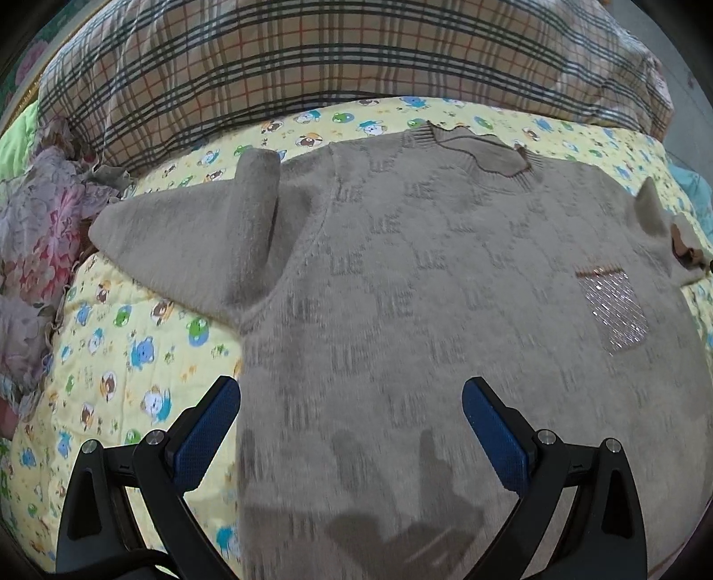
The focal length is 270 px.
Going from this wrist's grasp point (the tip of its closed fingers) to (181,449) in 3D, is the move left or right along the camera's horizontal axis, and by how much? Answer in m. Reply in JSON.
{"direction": "left", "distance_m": 0.049}

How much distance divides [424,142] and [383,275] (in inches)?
6.24

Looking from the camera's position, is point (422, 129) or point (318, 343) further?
point (422, 129)

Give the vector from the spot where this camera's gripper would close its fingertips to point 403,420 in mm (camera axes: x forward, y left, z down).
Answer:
(20, -32, 42)

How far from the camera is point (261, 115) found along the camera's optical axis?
0.324 meters

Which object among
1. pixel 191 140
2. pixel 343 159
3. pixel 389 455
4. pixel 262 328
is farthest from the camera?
pixel 191 140

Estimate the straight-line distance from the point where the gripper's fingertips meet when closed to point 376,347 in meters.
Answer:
0.048

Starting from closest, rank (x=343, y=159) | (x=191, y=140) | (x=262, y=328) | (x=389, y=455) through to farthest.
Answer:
1. (x=389, y=455)
2. (x=262, y=328)
3. (x=343, y=159)
4. (x=191, y=140)

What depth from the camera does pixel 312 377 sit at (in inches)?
6.68

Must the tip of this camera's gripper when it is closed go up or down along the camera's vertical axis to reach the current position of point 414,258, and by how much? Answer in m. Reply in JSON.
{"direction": "up", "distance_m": 0.061}

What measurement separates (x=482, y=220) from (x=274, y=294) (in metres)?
0.181

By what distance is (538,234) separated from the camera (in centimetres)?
19.3

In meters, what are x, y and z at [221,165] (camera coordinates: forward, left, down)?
(0.294, 0.166, -0.166)

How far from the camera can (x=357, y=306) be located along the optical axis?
0.621 ft

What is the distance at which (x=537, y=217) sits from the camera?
19.9 centimetres

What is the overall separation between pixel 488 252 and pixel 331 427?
0.170 m

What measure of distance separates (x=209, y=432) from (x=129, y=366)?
0.682ft

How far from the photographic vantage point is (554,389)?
0.486 ft

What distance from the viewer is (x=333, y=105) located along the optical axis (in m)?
0.289

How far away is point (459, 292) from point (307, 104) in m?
0.333

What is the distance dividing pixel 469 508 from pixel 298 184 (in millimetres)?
306

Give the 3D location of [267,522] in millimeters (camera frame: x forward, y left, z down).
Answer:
(120, 52, 142)

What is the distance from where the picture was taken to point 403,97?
28.8 cm

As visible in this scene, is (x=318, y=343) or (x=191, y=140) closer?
(x=318, y=343)

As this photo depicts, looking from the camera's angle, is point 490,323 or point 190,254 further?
point 190,254

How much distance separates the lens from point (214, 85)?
0.871 feet

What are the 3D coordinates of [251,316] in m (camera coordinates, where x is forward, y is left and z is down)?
(0.199, 0.076, 0.017)
